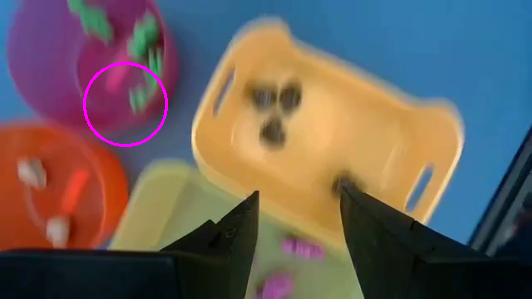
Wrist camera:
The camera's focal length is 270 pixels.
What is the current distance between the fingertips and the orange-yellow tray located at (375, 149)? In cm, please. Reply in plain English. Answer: 13.4 cm, roughly.
